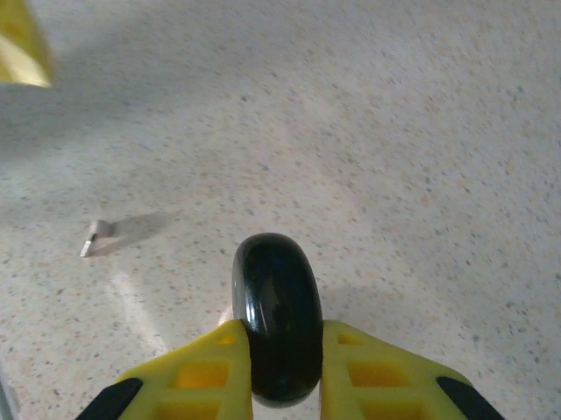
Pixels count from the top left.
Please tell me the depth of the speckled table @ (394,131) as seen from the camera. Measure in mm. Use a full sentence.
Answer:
From the viewpoint of this photo, the speckled table @ (394,131) is 269 mm away.
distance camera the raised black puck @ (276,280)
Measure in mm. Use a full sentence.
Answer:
The distance from the camera to the raised black puck @ (276,280) is 87 mm.
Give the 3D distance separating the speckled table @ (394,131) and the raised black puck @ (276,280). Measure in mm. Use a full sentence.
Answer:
The speckled table @ (394,131) and the raised black puck @ (276,280) are 219 mm apart.
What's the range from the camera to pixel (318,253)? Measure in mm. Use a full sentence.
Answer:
The distance between the lens and pixel (318,253) is 249 mm.
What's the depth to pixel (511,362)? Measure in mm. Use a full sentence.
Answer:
Pixel (511,362) is at a depth of 210 mm.
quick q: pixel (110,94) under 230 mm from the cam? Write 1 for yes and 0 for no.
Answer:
0
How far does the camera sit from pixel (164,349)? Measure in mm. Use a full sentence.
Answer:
From the viewpoint of this photo, pixel (164,349) is 245 mm away.
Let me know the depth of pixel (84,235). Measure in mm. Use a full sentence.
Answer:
Pixel (84,235) is at a depth of 285 mm.
